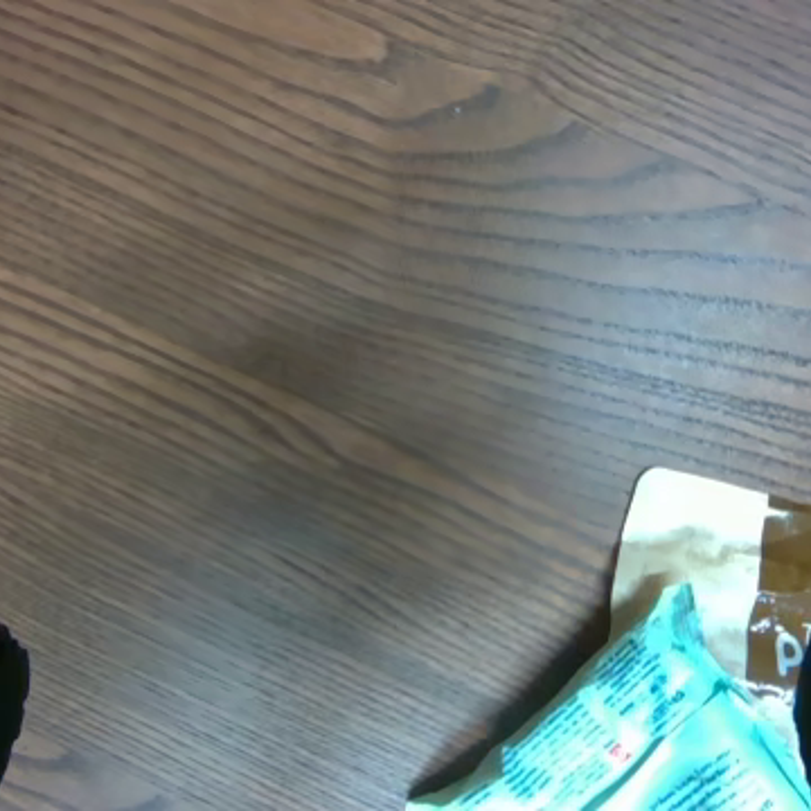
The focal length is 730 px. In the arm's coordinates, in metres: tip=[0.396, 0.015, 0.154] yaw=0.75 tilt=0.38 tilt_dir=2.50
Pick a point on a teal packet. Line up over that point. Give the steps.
Teal packet: at (649, 740)
Spot straight below the gripper: (427, 466)
Gap right in the image ≈ 0.071 m
Gap up in the image ≈ -0.077 m
Image right, in the arm's axes = (cos(yaw), sin(yaw)) = (cos(0.75), sin(0.75)) = (0.732, 0.682)
Image up, in the arm's axes = (-sin(yaw), cos(yaw)) = (-0.682, 0.732)
Move = gap right × image right + gap up × image up = 0.071 × (0.732, 0.682) + (-0.077) × (-0.682, 0.732) = (0.104, -0.008) m
New position = tip + move = (0.396, 0.015) + (0.104, -0.008) = (0.500, 0.007) m
Length of the move = √(0.104² + (-0.008)²) = 0.104 m
Lined up to begin with (within 0.02 m)? 0.104 ≥ 0.02, so no
